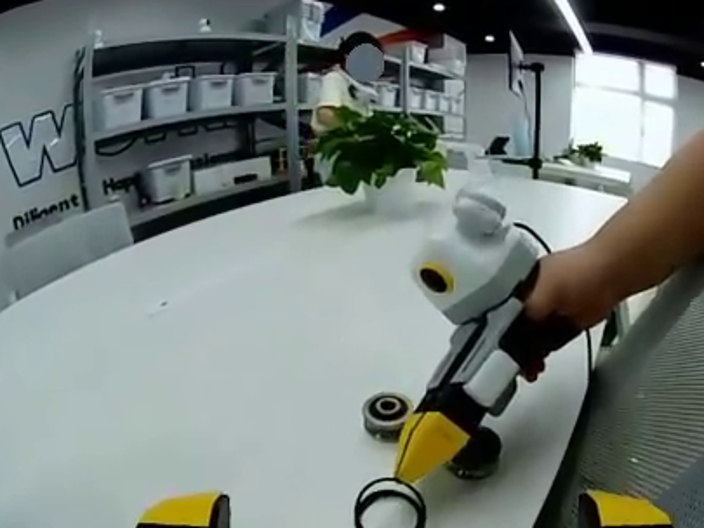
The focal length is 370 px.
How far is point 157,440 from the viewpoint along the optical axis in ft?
0.935

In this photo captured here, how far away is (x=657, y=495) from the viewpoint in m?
0.135

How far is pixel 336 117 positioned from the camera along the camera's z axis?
0.995 m

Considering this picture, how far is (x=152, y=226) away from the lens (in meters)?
2.359

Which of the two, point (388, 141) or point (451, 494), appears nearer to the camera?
point (451, 494)

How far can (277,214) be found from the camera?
1.128 meters

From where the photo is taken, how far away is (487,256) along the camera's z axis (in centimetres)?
23.1

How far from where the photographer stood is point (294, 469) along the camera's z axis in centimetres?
24.9

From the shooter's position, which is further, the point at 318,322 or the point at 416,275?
the point at 318,322

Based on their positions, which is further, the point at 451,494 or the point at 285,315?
the point at 285,315

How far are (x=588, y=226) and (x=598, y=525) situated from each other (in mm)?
1008

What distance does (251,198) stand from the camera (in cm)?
294.4

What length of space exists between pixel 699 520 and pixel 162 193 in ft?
8.768

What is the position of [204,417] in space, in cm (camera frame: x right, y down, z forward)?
(-14.8, 13.8, 31.3)

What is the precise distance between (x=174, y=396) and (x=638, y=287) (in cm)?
45.6

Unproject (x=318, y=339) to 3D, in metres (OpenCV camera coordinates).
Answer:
(-0.040, 0.087, 0.427)

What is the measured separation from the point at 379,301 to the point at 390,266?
5.17 inches
